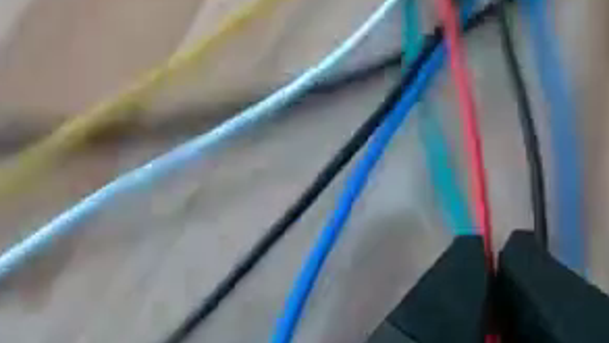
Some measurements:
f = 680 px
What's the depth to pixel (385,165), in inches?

About 5.4 inches.

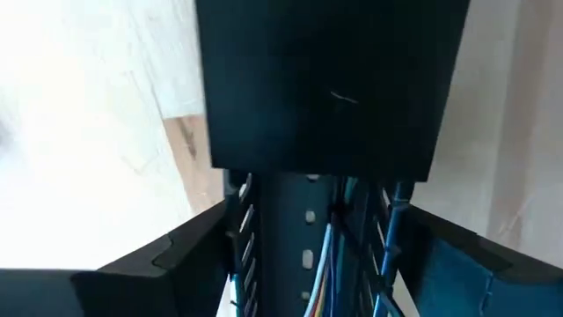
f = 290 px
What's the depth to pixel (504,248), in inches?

About 2.6 inches.

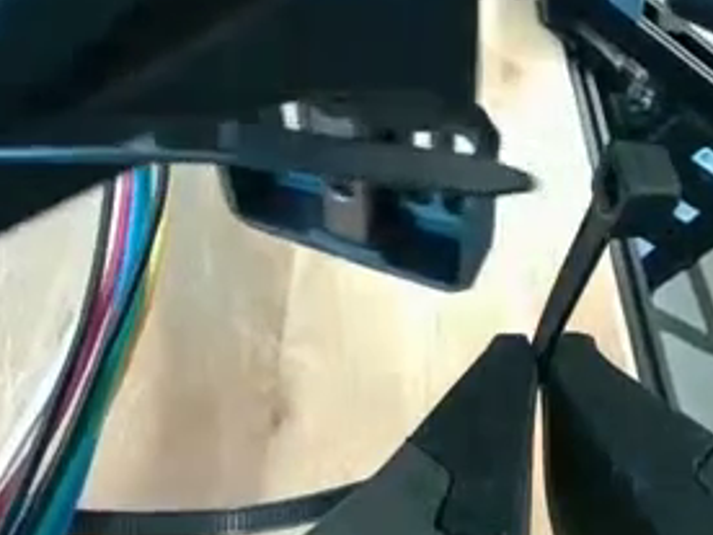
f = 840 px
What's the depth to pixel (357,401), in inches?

About 8.5 inches.

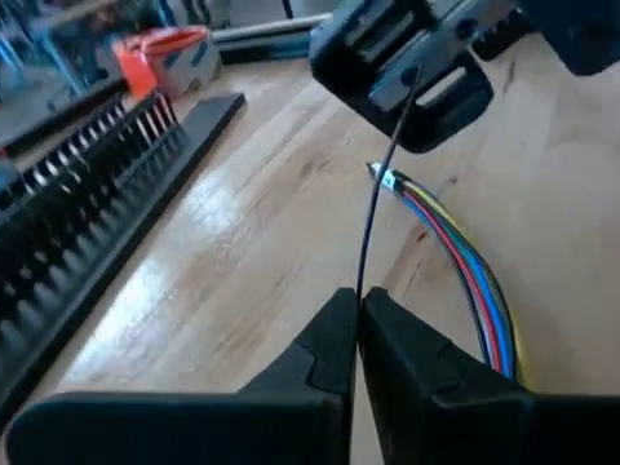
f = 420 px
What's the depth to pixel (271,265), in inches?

About 8.7 inches.

